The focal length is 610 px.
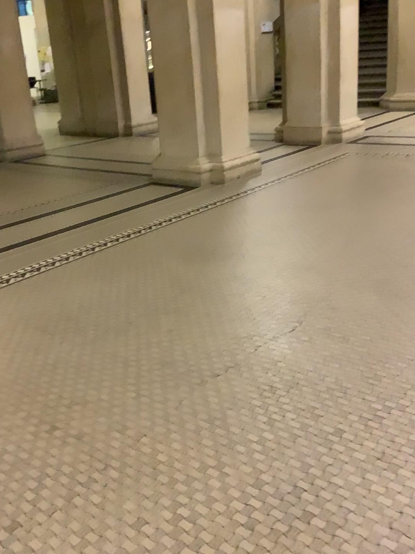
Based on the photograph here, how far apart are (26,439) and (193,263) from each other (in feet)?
6.50

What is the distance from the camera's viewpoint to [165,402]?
2.49m

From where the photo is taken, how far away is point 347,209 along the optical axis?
16.4 ft

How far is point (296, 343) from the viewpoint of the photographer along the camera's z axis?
2899 millimetres

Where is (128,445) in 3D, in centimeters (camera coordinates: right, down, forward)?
(-29, 62, 224)

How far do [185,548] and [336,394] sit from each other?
95cm

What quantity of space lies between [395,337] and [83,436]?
1.50 m

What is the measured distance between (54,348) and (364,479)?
1.65 metres

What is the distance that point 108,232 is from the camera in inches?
193

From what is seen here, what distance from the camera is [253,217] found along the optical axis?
4.97m

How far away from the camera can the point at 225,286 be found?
3640 millimetres

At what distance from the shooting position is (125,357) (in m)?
2.89

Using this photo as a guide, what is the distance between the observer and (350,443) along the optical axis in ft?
7.11

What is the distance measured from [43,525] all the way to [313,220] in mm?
3414

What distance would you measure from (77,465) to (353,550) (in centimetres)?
96

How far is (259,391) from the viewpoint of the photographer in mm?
2522

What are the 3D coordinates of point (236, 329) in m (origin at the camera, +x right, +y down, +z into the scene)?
(0.15, 0.26, 3.09)

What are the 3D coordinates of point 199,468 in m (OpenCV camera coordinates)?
(-0.03, 0.65, 2.09)
